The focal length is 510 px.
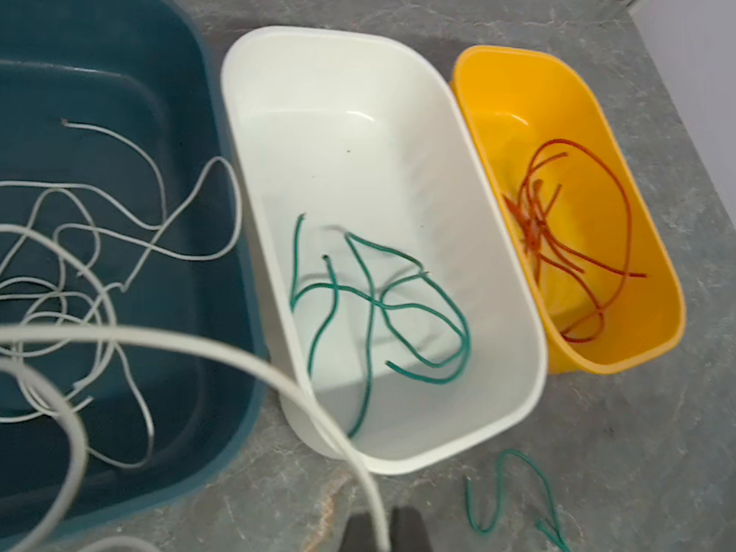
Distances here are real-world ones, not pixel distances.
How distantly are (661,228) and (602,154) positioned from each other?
0.164 metres

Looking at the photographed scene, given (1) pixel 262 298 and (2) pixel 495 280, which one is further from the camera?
(2) pixel 495 280

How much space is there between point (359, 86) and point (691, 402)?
39.5 centimetres

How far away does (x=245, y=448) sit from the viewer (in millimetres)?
281

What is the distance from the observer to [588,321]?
435mm

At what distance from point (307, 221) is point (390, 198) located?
0.072m

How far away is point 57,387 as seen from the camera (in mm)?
246

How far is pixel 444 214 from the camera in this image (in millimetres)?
367

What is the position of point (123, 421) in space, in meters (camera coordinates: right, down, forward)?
(-0.118, 0.065, 0.254)

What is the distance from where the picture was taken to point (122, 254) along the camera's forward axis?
279 mm

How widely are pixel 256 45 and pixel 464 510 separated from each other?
293 mm

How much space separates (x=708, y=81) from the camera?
668 mm

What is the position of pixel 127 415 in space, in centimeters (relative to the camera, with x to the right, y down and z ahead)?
(-11.7, 6.3, 25.6)

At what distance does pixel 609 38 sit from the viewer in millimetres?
644

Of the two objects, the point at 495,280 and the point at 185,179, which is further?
the point at 495,280

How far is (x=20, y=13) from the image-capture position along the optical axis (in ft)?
0.858

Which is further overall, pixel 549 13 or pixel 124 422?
pixel 549 13
